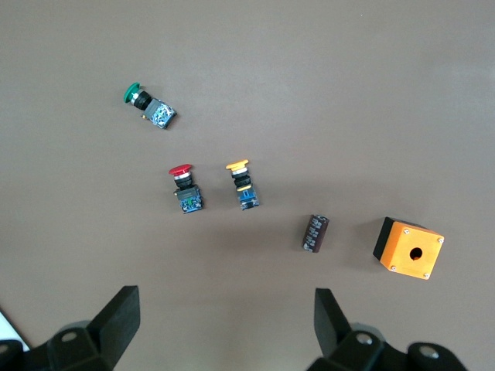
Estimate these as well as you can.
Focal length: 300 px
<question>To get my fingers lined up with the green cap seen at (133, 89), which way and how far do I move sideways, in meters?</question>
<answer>0.166 meters left</answer>
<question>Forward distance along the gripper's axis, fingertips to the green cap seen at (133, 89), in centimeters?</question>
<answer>About 32.3 centimeters</answer>
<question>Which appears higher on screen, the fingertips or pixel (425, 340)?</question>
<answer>The fingertips</answer>
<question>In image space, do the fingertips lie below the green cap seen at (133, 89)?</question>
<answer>Yes</answer>
